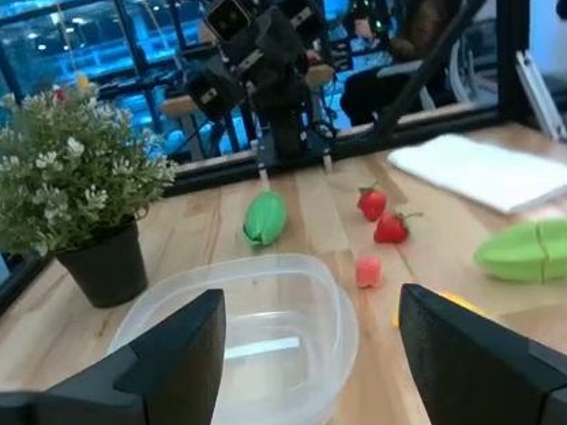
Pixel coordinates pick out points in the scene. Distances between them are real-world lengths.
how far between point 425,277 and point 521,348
33.6 centimetres.

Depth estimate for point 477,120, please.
73.4 centimetres.

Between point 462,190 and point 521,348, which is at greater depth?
Point 462,190.

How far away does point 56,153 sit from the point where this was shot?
36.9 centimetres.

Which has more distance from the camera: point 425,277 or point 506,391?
Point 425,277.

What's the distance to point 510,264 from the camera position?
35.1 centimetres.

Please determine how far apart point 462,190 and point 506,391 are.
49.7 centimetres.

